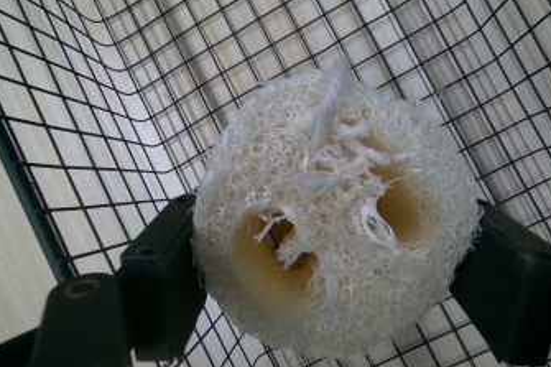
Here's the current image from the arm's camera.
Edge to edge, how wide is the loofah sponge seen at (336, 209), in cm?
5.4 cm
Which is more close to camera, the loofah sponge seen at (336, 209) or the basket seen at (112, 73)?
the loofah sponge
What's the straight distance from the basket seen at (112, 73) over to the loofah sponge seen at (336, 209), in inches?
5.9 in
